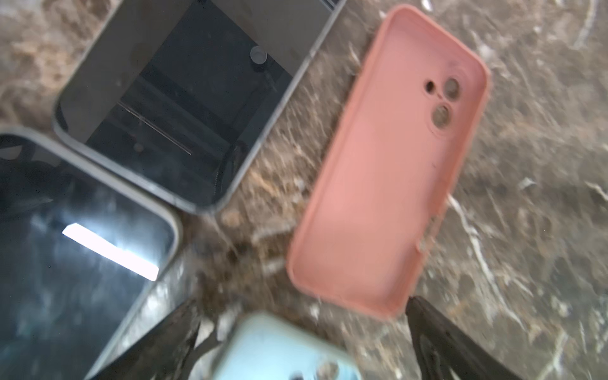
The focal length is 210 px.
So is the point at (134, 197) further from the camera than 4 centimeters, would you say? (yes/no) yes
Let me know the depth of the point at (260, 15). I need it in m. 0.094 meters
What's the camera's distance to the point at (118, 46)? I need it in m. 0.082 meters
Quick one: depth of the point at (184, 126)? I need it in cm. 8.9 centimeters
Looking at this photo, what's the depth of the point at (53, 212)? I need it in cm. 8.3 centimeters
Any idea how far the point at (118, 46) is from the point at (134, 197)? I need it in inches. 2.2 inches
